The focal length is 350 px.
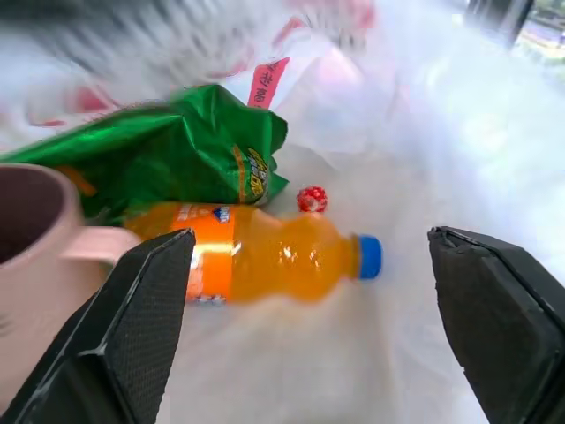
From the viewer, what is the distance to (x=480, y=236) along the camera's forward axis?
8.5cm

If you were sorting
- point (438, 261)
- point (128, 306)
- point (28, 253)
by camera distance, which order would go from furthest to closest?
point (28, 253)
point (438, 261)
point (128, 306)

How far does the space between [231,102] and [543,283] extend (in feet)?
0.59

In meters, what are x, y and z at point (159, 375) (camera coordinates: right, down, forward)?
(-0.026, 0.035, 0.074)

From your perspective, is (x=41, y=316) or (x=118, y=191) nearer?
(x=41, y=316)

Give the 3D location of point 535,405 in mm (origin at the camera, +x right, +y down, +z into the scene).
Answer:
(45, 34, 60)

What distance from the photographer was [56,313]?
0.471 feet

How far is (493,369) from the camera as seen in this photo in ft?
0.23

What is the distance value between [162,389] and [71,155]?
0.14m

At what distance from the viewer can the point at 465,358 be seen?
0.08 meters

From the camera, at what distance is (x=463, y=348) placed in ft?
0.26

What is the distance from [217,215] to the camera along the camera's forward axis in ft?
0.62

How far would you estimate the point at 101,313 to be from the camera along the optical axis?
63 mm

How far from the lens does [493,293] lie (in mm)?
70

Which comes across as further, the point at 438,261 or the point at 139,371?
the point at 438,261

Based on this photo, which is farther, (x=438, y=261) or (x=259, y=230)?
(x=259, y=230)

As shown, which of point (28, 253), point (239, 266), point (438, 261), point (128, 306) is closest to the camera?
point (128, 306)

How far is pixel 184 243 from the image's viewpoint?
0.313ft

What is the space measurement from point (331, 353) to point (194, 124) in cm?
14.0

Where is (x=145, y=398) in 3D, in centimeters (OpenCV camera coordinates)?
(-2.6, 3.7, 6.8)
